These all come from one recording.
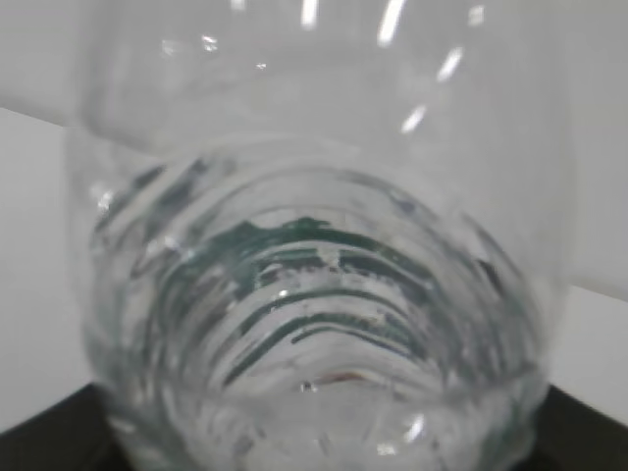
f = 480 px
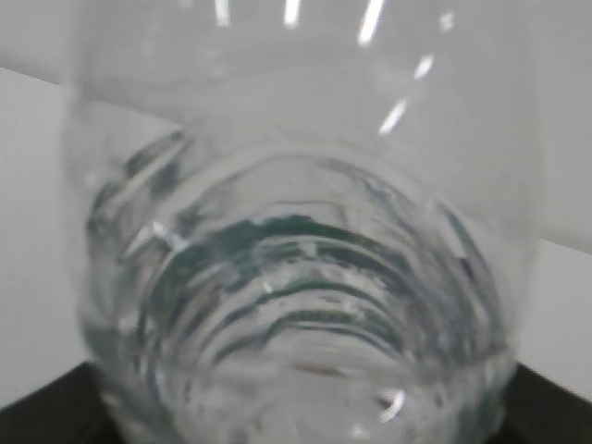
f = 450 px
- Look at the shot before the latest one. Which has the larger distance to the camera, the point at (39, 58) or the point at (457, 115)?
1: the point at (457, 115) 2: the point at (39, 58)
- 2: the point at (39, 58)
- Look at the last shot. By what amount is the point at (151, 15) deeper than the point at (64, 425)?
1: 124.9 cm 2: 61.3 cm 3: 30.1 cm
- 3: 30.1 cm
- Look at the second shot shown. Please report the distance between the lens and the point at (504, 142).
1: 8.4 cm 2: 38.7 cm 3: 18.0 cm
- 2: 38.7 cm
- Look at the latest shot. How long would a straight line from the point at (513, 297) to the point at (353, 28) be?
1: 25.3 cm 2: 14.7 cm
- 1: 25.3 cm
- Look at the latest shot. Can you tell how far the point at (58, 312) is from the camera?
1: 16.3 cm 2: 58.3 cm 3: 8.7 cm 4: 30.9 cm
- 4: 30.9 cm
